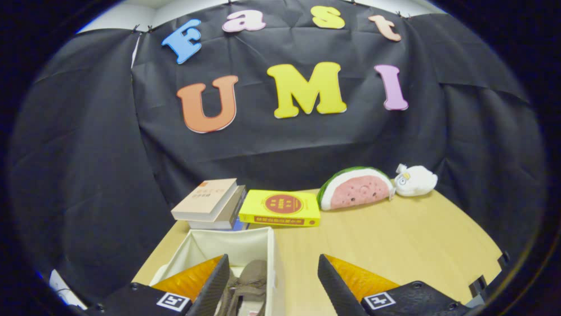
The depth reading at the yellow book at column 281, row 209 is fifty-eight centimetres.
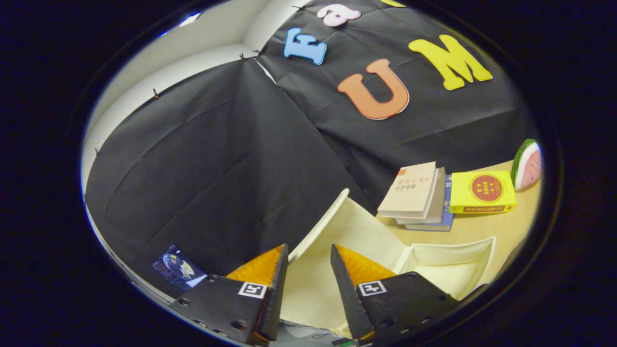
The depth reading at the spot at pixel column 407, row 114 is fifty-eight centimetres.
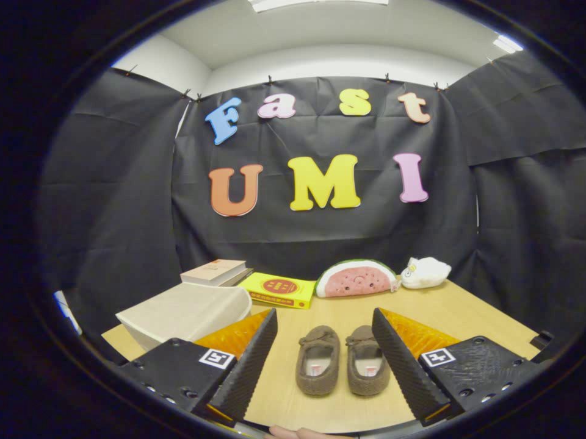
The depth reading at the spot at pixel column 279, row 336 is forty-three centimetres.
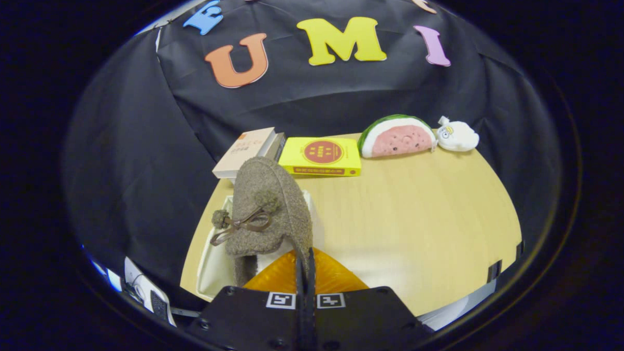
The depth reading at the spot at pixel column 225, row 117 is seventy-seven centimetres.
